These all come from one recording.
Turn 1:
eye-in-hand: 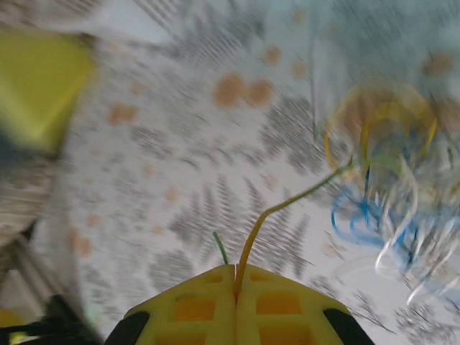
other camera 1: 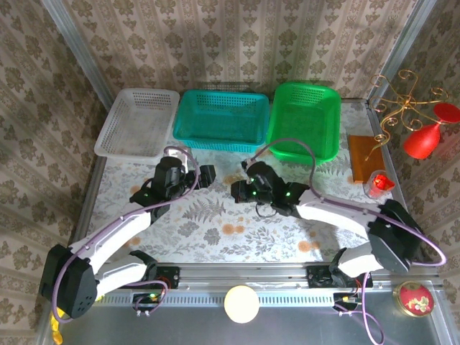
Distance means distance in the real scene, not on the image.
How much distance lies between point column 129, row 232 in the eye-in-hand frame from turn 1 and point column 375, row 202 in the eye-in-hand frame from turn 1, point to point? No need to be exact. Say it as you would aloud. twenty-eight centimetres
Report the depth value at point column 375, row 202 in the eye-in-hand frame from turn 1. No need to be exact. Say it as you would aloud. nineteen centimetres
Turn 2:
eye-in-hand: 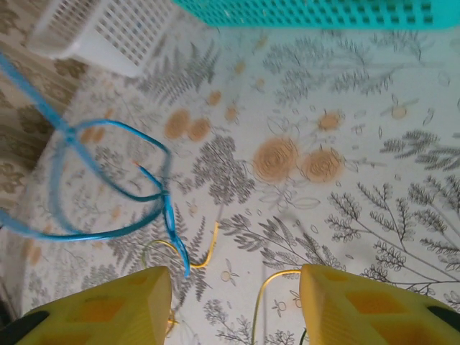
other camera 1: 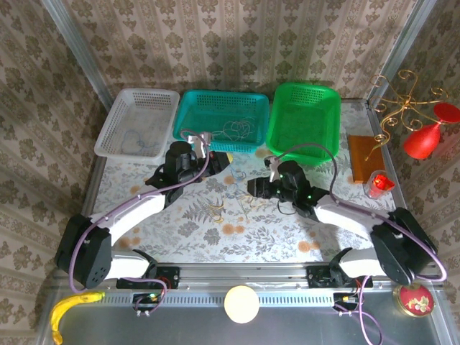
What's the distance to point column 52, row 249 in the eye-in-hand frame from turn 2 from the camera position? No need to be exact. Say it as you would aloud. thirty-nine centimetres
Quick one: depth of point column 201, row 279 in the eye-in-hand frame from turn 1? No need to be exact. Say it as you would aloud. eight centimetres
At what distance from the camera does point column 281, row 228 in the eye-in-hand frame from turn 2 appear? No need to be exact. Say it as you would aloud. twenty-one centimetres
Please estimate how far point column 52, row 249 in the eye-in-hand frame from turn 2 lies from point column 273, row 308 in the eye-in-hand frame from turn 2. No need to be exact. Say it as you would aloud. thirty-five centimetres
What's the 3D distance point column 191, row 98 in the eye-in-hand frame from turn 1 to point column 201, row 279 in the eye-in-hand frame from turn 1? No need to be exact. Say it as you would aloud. twenty-eight centimetres
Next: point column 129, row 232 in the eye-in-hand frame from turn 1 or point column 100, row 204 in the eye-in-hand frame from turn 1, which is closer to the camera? point column 129, row 232 in the eye-in-hand frame from turn 1
